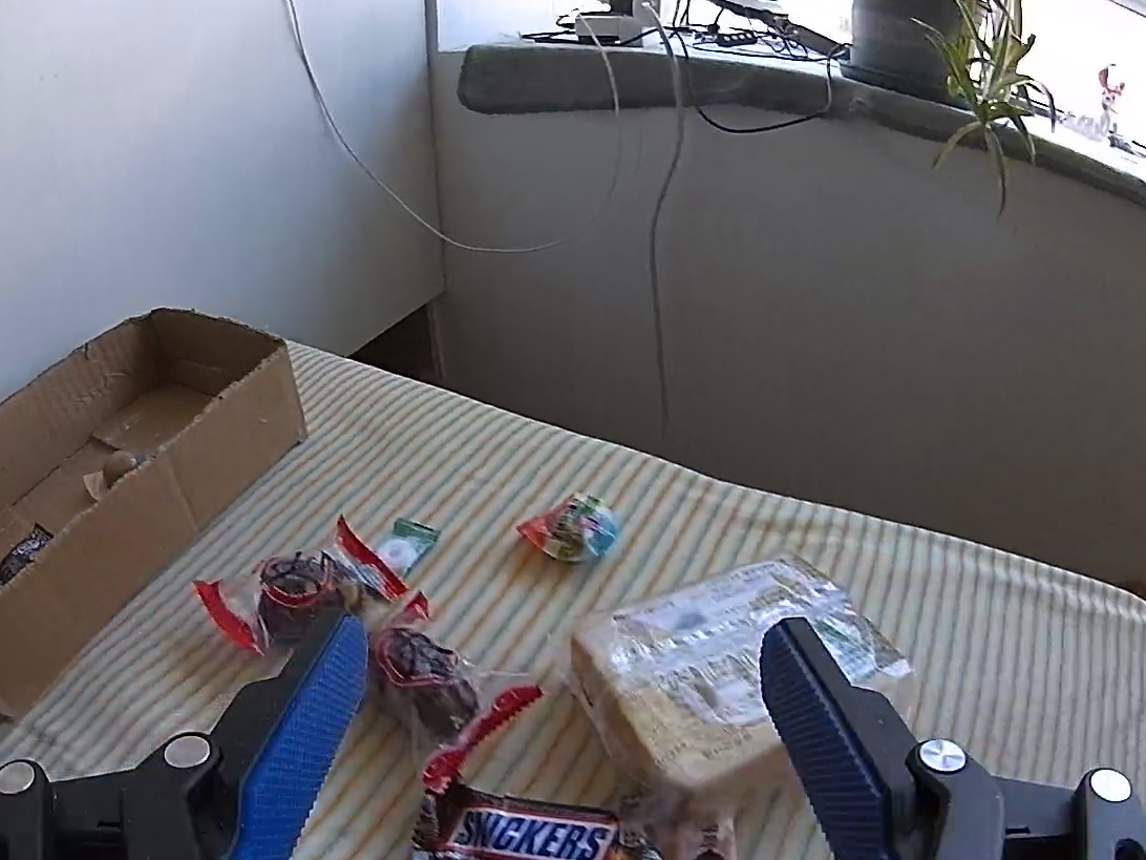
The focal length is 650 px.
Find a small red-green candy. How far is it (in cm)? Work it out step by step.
Position in the image: (573, 527)
Edge pixels: (554, 505), (587, 563)
Span in the image = √((587 - 554)² + (563 - 505)²) = 67 px
Physical span ≈ 3.2 cm
Distance = focal length × physical span / span in the image = 650 × 3.2 / 67 = 31.0 cm
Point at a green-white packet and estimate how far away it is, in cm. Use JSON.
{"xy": [408, 543], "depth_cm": 30.4}
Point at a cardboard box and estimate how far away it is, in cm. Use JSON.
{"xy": [188, 475], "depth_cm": 28.8}
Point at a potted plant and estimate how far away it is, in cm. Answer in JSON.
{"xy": [912, 13], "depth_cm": 41.3}
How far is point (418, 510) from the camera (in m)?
0.326
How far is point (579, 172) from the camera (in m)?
0.637
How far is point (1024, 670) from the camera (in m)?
0.231
